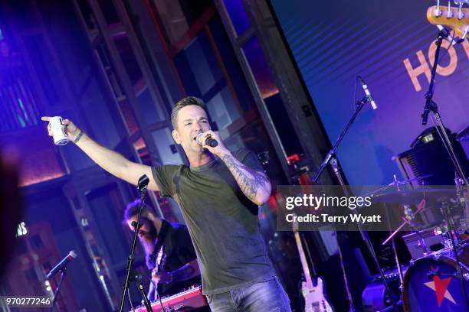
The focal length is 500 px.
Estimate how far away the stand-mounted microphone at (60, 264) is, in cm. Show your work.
Opposite edges: (47, 279), (75, 252)
Actual size parallel to the image plane ≈ 35.7 cm
Size in the image = sqrt((75 - 47)^2 + (279 - 252)^2) = 39 px
Distance = focal length * actual size / size in the image = 500 * 35.7 / 39 = 457.7 cm
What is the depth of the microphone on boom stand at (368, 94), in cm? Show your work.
Opposite edges: (359, 76), (375, 109)
Actual size parallel to the image plane ≈ 30.9 cm
Size in the image = sqrt((375 - 359)^2 + (109 - 76)^2) = 37 px
Distance = focal length * actual size / size in the image = 500 * 30.9 / 37 = 417.6 cm
